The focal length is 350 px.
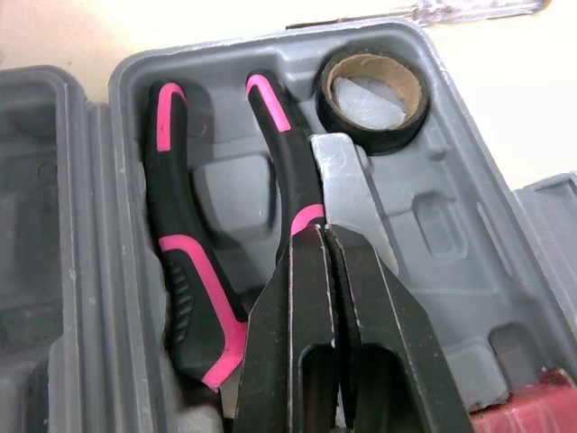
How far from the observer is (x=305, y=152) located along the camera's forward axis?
0.359 feet

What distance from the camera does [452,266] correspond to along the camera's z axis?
0.371ft

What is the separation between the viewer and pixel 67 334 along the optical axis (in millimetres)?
86

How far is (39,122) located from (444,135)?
13.7 centimetres

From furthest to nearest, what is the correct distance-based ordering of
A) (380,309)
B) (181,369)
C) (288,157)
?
(288,157), (181,369), (380,309)

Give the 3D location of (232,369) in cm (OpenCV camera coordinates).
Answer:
(-1.4, 3.7, 8.7)

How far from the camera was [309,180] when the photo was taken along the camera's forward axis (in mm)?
106

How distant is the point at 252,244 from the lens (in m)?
0.114

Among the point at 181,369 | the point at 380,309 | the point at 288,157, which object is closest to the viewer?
the point at 380,309

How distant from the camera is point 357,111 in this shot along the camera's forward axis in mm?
130

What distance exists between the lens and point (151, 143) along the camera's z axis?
0.359ft

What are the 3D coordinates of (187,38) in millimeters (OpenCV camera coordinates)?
(-43, -75, 148)

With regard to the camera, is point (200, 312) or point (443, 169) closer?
point (200, 312)

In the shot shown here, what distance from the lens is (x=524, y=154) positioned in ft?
0.439

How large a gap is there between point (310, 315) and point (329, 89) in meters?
0.090

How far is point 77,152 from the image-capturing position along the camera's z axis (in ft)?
0.337

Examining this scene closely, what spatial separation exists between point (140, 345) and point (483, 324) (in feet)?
0.315

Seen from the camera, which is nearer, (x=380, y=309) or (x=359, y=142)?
(x=380, y=309)

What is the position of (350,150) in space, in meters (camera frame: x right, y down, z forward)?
(0.020, -0.022, 0.117)

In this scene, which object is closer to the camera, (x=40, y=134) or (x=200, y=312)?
(x=200, y=312)

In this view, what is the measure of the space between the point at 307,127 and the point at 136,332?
86mm

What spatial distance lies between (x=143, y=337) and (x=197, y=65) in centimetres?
9.0

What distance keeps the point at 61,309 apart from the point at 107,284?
0.025 meters
